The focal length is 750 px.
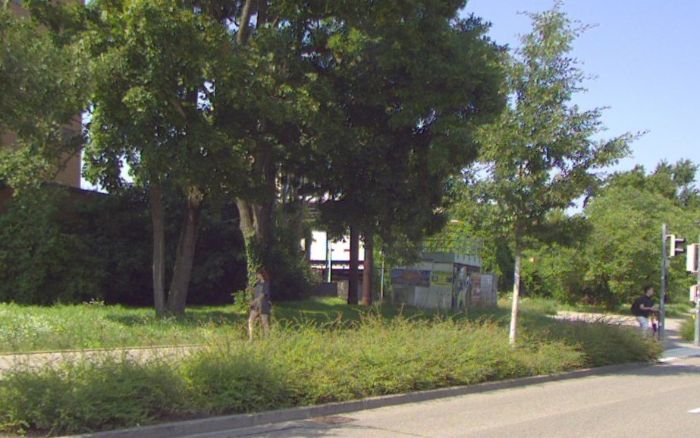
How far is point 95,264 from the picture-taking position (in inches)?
1069

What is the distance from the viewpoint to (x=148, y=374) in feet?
27.1

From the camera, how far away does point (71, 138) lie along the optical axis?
59.9 feet

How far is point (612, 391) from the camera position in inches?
493

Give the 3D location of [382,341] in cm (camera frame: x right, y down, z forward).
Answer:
(48, 180, 1152)

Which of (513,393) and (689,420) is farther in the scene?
(513,393)

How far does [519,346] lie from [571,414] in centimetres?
544

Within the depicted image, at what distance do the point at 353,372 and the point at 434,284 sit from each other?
21.9 meters

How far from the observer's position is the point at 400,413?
9613mm

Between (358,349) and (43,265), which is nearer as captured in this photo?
(358,349)

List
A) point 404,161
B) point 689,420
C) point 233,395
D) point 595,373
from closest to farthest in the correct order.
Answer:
point 233,395, point 689,420, point 595,373, point 404,161

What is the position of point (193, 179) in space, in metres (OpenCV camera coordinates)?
(-3.45, -0.84, 16.42)

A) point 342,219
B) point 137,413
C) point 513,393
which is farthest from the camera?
point 342,219

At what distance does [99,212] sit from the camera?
29.8 meters

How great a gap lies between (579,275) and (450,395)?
5012 centimetres

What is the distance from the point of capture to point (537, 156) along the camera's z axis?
1523 cm

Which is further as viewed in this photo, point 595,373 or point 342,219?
point 342,219

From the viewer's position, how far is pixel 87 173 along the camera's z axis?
1738 cm

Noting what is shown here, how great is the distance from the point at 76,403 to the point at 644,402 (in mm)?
7994

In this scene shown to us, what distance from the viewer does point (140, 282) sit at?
30.7 meters

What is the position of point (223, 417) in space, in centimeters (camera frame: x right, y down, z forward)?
(-144, 218, 835)

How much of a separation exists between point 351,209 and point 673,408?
40.0ft

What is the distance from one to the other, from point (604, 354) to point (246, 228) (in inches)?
539
